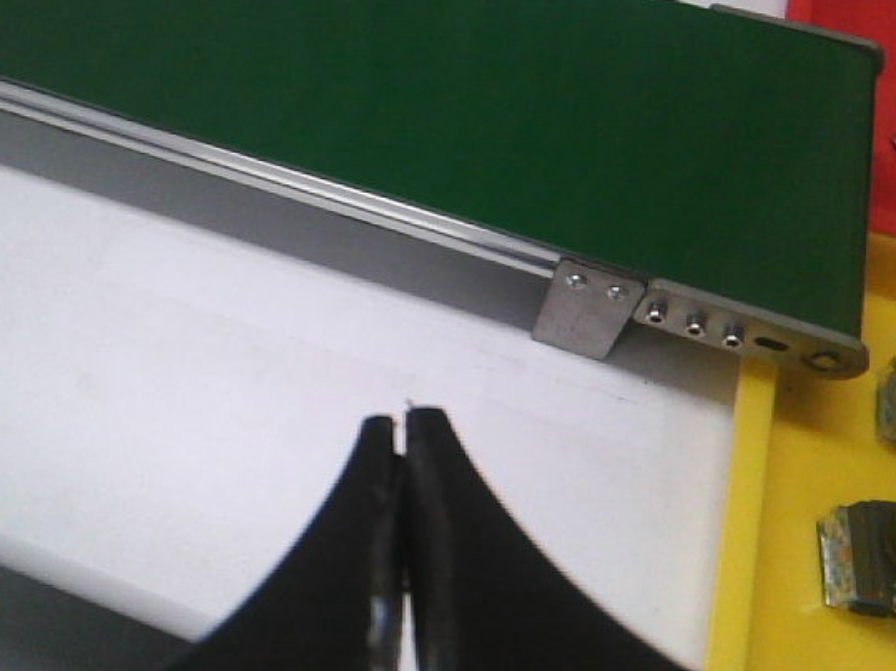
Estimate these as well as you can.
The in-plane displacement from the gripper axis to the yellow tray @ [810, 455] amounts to 16.6 cm right and 12.7 cm down.
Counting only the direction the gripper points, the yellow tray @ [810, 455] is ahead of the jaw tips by 19.4 cm.
